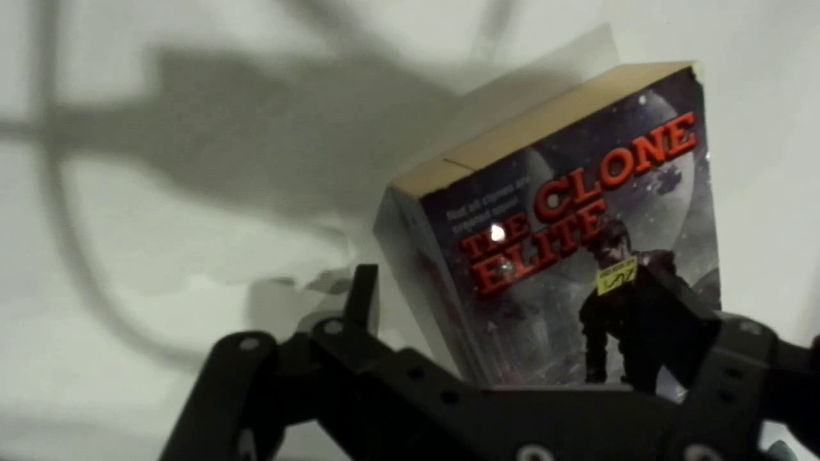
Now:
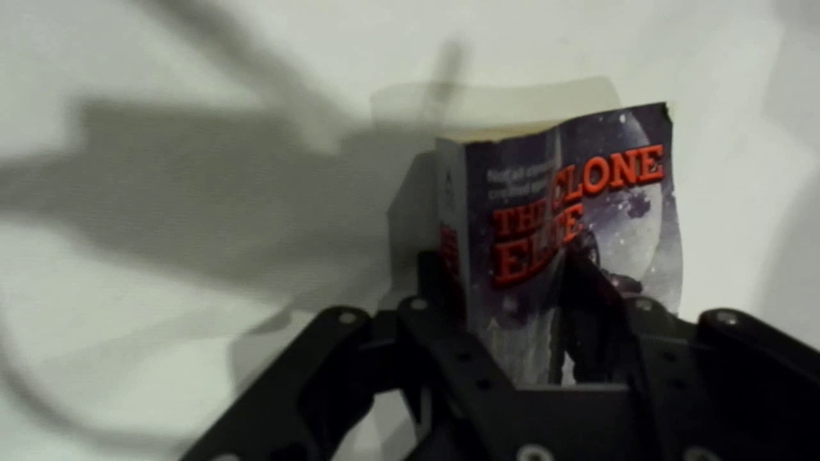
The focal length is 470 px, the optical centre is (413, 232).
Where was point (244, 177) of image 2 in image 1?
[371, 151]
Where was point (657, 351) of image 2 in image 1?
on the gripper
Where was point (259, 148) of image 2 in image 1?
[385, 127]
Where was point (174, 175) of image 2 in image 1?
[319, 148]
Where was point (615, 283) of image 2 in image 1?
moved
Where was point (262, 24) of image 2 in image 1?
[396, 20]
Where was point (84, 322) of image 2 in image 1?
[247, 262]
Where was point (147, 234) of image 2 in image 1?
[296, 195]
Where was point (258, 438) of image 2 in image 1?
on the gripper
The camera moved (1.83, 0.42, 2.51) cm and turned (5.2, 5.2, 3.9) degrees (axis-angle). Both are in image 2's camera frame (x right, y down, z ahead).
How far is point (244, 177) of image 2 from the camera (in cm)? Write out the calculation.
Match in image 1: (371, 151)
Lens distortion: small
With the camera's turn undone = (371, 151) rotated by (-5.2, -5.2, -3.9) degrees = (324, 198)
Parallax in x = 324 − 244 = 80 px
Pixels from centre = 324 − 413 = -89 px
Depth = (focal length × move right − pixels from centre × move ahead) / parallax = (470 × 1.83 − (-89) × 2.51) / 80 = (860.1 − (-223.39)) / 80 = 1083.49 / 80 = 13.5 cm
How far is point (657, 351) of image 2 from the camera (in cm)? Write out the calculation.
Match in image 1: it moves with the camera, so can't triangulate
Depth ≈ 9.8 cm
